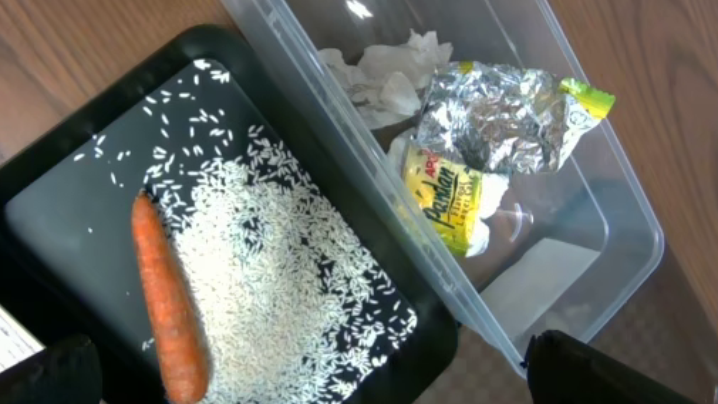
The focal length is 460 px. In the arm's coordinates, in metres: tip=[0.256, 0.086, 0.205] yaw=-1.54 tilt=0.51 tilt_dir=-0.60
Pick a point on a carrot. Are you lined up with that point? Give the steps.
Carrot: at (172, 316)
Spot straight below the gripper: (203, 230)
Offset right in the image ≈ -0.020 m
Offset up in the image ≈ -0.047 m
Image right, in the arm's axes = (cos(yaw), sin(yaw)) = (cos(-1.54), sin(-1.54)) = (0.031, -1.000)
Image up, in the arm's axes = (-sin(yaw), cos(yaw)) = (1.000, 0.031)
Move = offset right × image right + offset up × image up = -0.020 × (0.031, -1.000) + (-0.047) × (1.000, 0.031) = (-0.048, 0.019) m
Target = tip + move = (0.256, 0.086) + (-0.048, 0.019) = (0.208, 0.105) m
Length of the move = √((-0.048)² + 0.019²) = 0.052 m
Lined up (within 0.02 m)? 0.052 ≥ 0.02, so no
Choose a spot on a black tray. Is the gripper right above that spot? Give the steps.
Black tray: at (27, 280)
Spot straight below the gripper: (203, 230)
Offset right in the image ≈ -0.101 m
Offset up in the image ≈ -0.027 m
Image right, in the arm's axes = (cos(yaw), sin(yaw)) = (cos(-1.54), sin(-1.54)) = (0.031, -1.000)
Image up, in the arm's axes = (-sin(yaw), cos(yaw)) = (1.000, 0.031)
Move = offset right × image right + offset up × image up = -0.101 × (0.031, -1.000) + (-0.027) × (1.000, 0.031) = (-0.030, 0.100) m
Target = tip + move = (0.256, 0.086) + (-0.030, 0.100) = (0.226, 0.186) m
Length of the move = √((-0.030)² + 0.100²) = 0.104 m
Lined up (within 0.02 m)? 0.104 ≥ 0.02, so no
